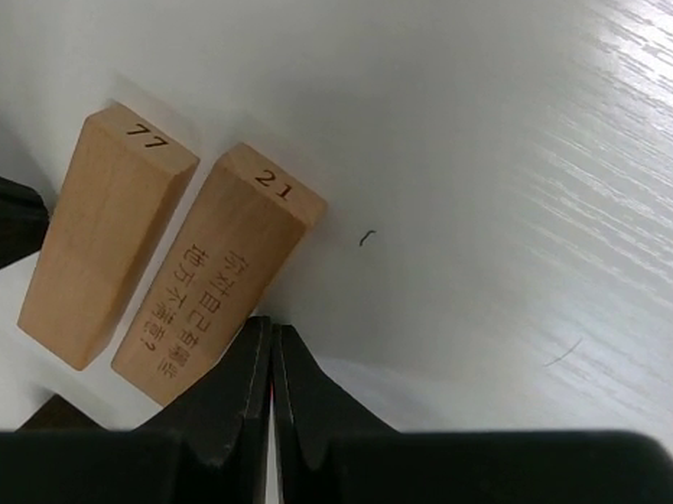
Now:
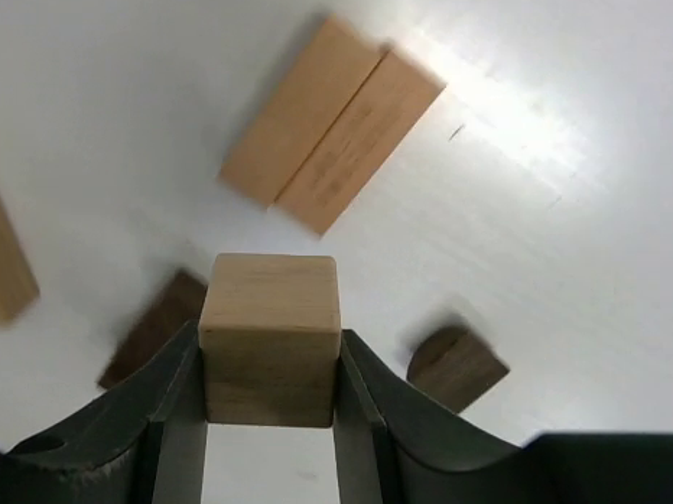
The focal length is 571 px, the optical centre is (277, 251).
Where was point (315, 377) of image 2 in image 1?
moved
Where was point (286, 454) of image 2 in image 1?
out of view
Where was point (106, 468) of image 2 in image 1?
on the gripper
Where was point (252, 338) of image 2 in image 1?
moved
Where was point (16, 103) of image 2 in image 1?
out of view
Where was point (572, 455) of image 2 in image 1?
on the gripper
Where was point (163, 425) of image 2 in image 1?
on the gripper
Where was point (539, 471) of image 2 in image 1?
on the gripper
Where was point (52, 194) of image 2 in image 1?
out of view
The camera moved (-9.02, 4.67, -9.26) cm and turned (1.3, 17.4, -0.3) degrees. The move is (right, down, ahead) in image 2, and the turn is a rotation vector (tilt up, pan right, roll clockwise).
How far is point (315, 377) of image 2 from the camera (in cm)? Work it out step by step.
In image 1: it moved, so can't triangulate
Estimated depth ≈ 12.4 cm
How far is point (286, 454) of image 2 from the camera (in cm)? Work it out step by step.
In image 1: out of view, so can't triangulate
Estimated depth ≈ 29.6 cm
